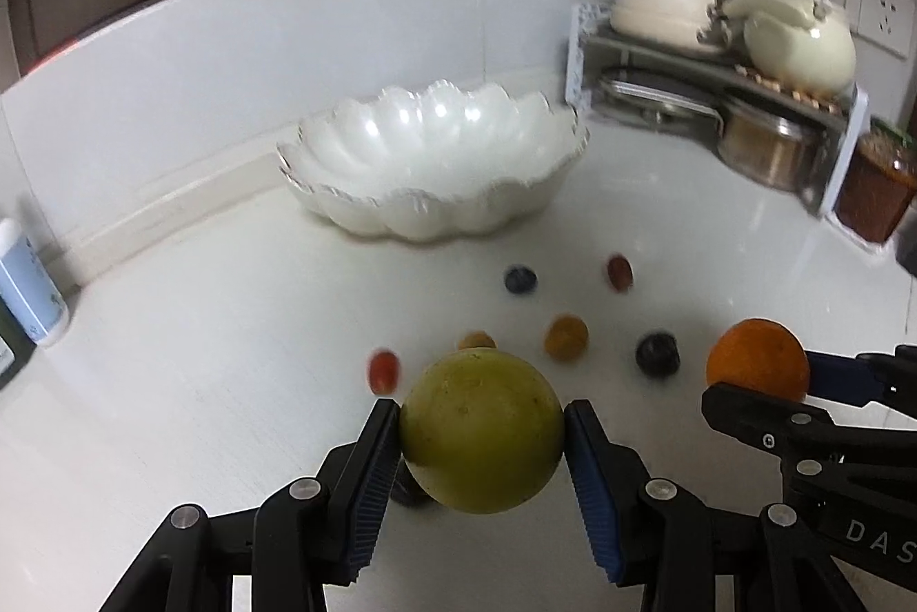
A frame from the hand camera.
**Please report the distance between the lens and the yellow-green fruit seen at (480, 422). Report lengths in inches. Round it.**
4 in.

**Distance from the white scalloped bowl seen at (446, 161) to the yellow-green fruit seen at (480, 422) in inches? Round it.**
15 in.

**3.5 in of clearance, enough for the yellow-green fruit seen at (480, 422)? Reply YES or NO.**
YES.

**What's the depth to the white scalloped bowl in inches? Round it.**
17 in.

